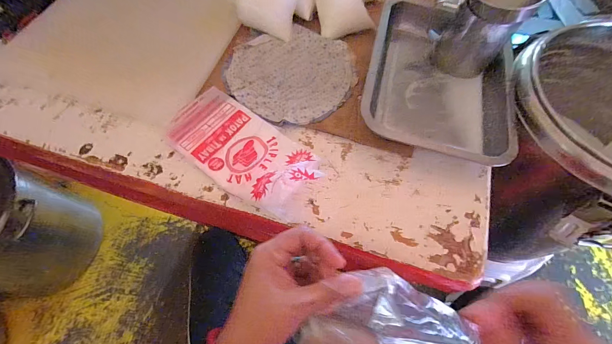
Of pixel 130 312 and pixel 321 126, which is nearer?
pixel 321 126

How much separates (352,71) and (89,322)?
1.186m

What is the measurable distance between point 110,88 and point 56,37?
0.372 ft

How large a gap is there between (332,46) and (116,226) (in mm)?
1127

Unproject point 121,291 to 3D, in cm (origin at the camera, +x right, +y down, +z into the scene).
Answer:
(-65.7, 42.7, 101.6)

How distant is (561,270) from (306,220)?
117.5 centimetres

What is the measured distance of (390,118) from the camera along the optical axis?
38.1cm

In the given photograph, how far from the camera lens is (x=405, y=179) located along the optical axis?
0.351 meters

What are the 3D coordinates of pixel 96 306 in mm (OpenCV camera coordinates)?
(-734, 471, 996)

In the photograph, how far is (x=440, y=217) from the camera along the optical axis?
0.329 m

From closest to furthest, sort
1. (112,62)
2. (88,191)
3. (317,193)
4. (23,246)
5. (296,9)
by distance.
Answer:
(317,193) < (296,9) < (112,62) < (23,246) < (88,191)

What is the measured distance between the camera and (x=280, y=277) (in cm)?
23.5

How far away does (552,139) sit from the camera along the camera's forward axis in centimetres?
33.3

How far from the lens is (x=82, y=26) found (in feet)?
1.733

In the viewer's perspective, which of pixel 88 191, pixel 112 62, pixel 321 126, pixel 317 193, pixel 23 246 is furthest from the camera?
pixel 88 191

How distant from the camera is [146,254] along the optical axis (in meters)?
1.078

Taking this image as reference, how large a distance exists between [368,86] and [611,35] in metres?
0.380

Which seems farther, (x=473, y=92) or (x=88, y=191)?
(x=88, y=191)

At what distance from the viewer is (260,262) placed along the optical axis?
23.8cm

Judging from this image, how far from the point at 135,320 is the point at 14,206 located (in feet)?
1.668

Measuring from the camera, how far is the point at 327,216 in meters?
0.331

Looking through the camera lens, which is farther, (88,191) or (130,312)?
(88,191)

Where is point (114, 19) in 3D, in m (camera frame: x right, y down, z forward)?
(-0.381, -0.303, 0.565)
